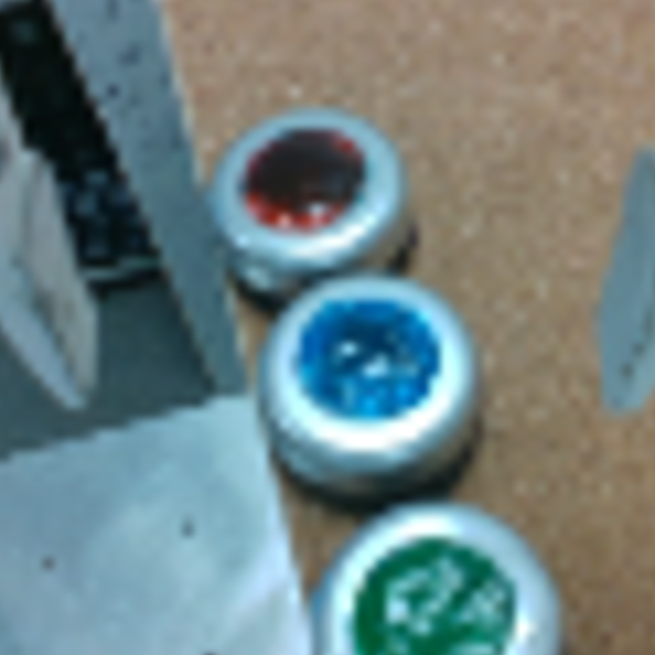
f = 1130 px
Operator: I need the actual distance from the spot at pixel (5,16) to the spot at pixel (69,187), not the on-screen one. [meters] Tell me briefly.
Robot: About 0.40 m, straight-line.
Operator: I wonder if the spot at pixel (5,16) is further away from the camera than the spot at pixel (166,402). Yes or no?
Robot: no
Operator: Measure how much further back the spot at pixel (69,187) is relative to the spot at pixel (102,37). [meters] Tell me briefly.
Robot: 0.74 m, approximately.
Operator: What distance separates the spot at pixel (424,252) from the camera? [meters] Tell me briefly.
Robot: 0.40 m, roughly.
